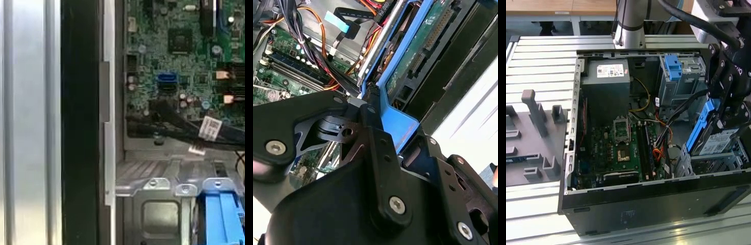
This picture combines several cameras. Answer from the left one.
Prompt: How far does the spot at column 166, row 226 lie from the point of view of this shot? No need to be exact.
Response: 38 centimeters.

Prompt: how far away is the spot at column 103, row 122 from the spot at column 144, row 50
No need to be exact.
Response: 16 centimeters.

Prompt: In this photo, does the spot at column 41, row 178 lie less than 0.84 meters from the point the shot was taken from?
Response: Yes.

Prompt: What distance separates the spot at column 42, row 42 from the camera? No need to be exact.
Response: 40 centimeters.

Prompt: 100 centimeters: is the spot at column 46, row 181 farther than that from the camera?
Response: No.

